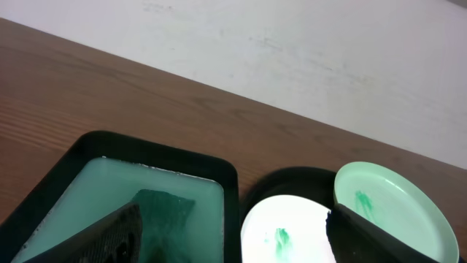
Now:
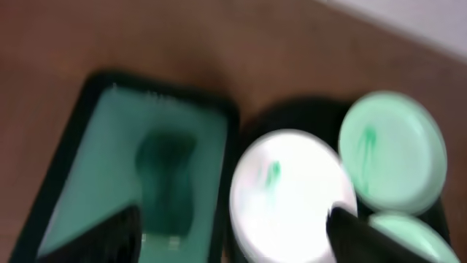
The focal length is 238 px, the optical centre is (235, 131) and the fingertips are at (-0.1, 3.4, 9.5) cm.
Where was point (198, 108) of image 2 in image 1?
[194, 179]
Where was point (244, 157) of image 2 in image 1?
[247, 220]
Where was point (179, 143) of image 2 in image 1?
[176, 199]
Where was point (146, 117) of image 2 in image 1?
[137, 183]
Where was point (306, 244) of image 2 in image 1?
out of view
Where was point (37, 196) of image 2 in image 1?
out of view
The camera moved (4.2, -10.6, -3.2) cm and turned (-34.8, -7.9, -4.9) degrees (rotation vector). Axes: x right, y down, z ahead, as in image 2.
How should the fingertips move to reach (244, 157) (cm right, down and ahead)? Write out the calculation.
In image 1: (247, 220)
Lens distortion: small
Corrected for the turn = (247, 220) rotated by (34.8, 7.9, 4.9) degrees = (279, 73)
Disparity in y = 73 - 157 = -84 px
Pixels from centre = 73 - 131 = -58 px
Depth = (focal length · move down - pixels from centre · move ahead) / disparity = (238 · (-10.6) - (-58) · (-3.2)) / (-84) = (-2522.8 - 185.6) / (-84) = -2708.4 / (-84) = 32.2 cm
Right of the camera = (x - centre x) · depth / focal length = (244 - 235) · 32.2 / 238 = 1.2 cm
Down from the camera = (y - centre y) · depth / focal length = (157 - 131) · 32.2 / 238 = 3.5 cm
Offset = (right, down, depth) - fingertips = (1.2, 3.5, 32.2) - (-0.1, 3.4, 9.5) = (1.3, 0.1, 22.7) cm
Would closing now pinch that exact spot? no
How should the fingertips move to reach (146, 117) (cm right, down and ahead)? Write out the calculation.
In image 1: (137, 183)
Lens distortion: small
Corrected for the turn = (137, 183) rotated by (34.8, 7.9, 4.9) degrees = (172, 26)
Disparity in y = 26 - 117 = -91 px
Pixels from centre = 26 - 131 = -105 px
Depth = (focal length · move down - pixels from centre · move ahead) / disparity = (238 · (-10.6) - (-105) · (-3.2)) / (-91) = (-2522.8 - 336) / (-91) = -2858.8 / (-91) = 31.4 cm
Right of the camera = (x - centre x) · depth / focal length = (146 - 235) · 31.4 / 238 = -11.7 cm
Down from the camera = (y - centre y) · depth / focal length = (117 - 131) · 31.4 / 238 = -1.8 cm
Offset = (right, down, depth) - fingertips = (-11.7, -1.8, 31.4) - (-0.1, 3.4, 9.5) = (-11.6, -5.2, 21.9) cm
Would closing now pinch that exact spot? no
